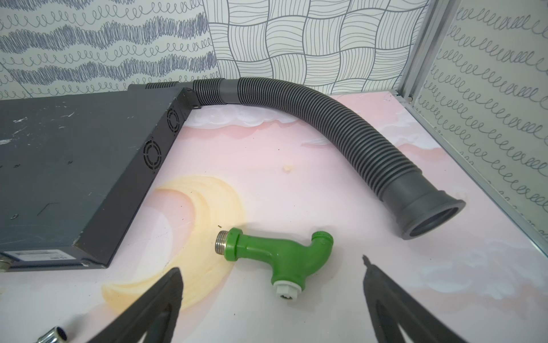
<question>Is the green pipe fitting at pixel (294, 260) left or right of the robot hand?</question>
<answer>Looks like right.</answer>
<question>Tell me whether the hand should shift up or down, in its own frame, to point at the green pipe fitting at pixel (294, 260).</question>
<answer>It's down.</answer>
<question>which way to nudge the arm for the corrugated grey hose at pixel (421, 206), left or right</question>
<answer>Easy: right.</answer>
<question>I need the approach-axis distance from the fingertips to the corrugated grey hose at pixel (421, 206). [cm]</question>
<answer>About 7.2 cm, forward only.</answer>
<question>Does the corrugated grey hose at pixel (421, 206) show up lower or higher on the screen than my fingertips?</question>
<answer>In the photo, the corrugated grey hose at pixel (421, 206) appears higher than the fingertips.</answer>
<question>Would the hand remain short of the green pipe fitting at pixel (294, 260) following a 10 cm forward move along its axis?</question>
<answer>no</answer>
